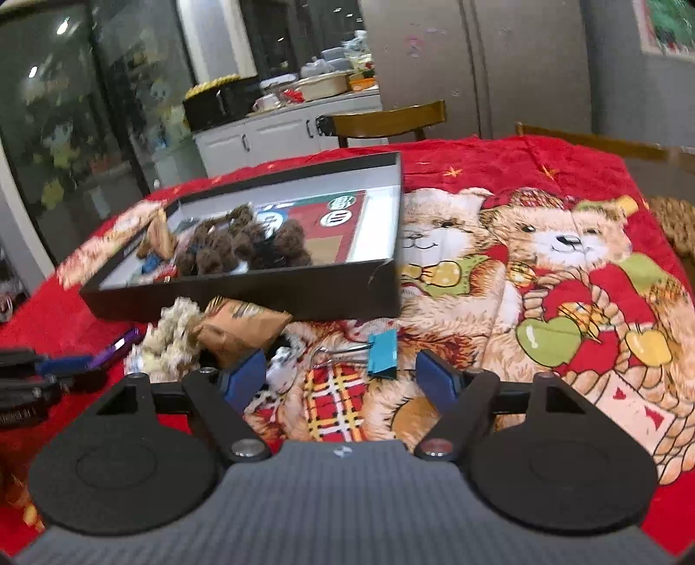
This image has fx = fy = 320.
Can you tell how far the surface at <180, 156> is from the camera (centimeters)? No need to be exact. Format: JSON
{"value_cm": 202}
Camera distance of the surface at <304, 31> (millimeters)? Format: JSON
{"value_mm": 1722}
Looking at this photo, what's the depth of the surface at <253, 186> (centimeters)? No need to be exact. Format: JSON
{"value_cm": 39}
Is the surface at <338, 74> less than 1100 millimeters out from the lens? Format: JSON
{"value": false}
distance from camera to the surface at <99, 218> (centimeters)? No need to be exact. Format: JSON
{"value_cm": 143}
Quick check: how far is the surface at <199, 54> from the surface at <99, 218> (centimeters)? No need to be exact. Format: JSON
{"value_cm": 142}
